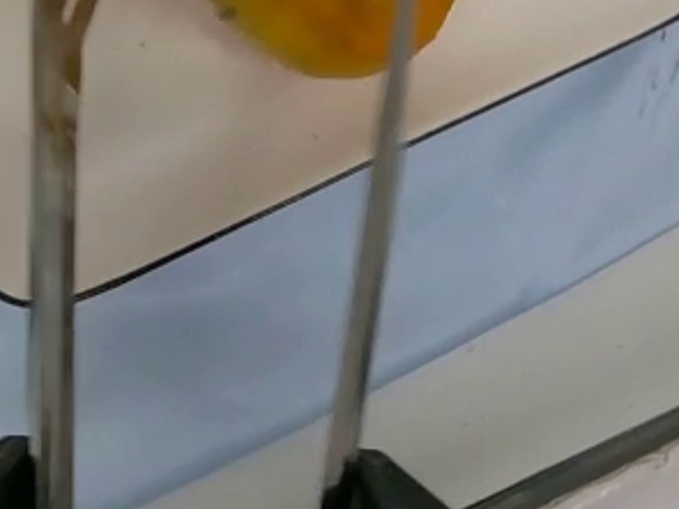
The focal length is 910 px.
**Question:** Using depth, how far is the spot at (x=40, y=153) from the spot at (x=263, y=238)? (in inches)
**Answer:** 3 inches

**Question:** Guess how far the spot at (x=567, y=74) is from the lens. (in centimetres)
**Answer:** 30 centimetres

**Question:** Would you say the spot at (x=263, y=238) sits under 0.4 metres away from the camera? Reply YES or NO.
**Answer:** YES

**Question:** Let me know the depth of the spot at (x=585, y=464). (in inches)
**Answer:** 14 inches

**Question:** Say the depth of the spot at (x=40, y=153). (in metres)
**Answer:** 0.23 metres

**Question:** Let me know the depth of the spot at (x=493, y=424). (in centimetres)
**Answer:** 33 centimetres

